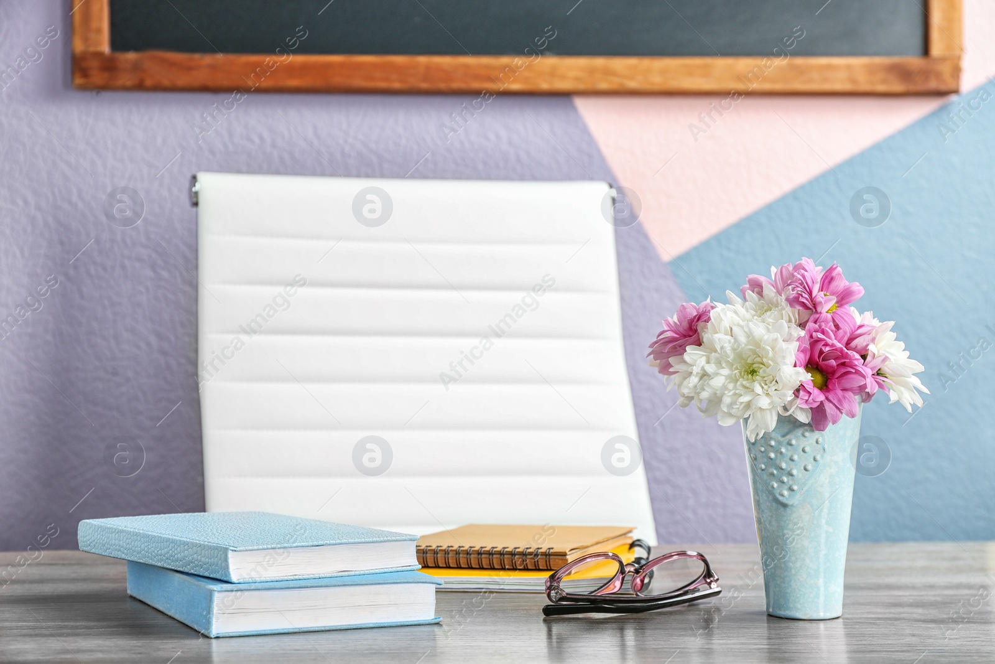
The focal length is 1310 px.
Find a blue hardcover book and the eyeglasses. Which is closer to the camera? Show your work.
Blue hardcover book: pixel (249, 544), depth: about 91.3 cm
Eyeglasses: pixel (644, 584), depth: about 107.7 cm
Depths: 91.3 < 107.7
Answer: blue hardcover book
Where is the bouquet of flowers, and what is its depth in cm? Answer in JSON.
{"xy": [785, 351], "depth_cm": 94.3}
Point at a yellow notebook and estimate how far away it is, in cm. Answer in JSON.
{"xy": [517, 546], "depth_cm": 110.0}
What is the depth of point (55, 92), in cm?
175.2
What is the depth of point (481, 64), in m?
1.789
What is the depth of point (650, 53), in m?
1.824
